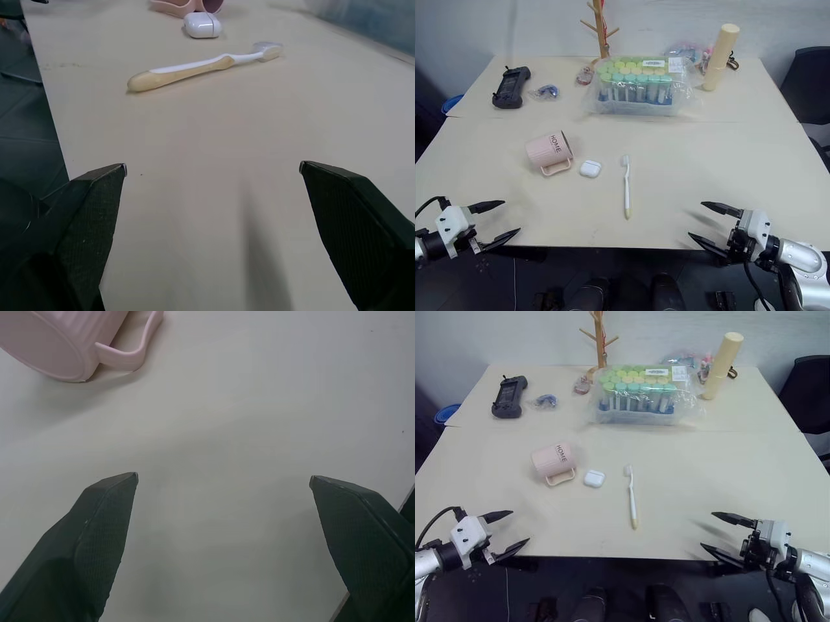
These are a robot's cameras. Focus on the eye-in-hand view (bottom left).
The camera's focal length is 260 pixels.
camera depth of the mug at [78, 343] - 0.157 m
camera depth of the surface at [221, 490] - 0.117 m
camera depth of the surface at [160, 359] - 0.177 m
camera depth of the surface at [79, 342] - 0.157 m
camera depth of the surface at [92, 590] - 0.062 m
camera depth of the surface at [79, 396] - 0.178 m
